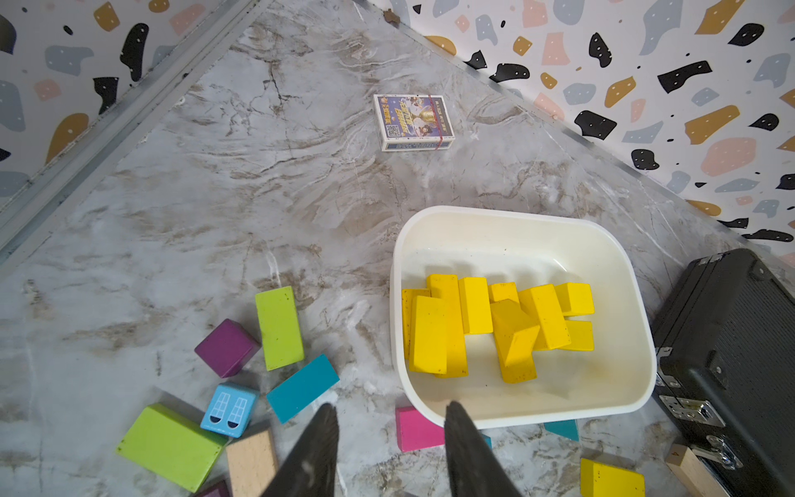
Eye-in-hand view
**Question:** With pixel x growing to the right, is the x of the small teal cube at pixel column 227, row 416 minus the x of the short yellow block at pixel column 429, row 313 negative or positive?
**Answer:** Negative.

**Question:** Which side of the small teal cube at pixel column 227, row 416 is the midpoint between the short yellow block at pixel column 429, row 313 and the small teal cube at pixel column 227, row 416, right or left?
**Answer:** Right.

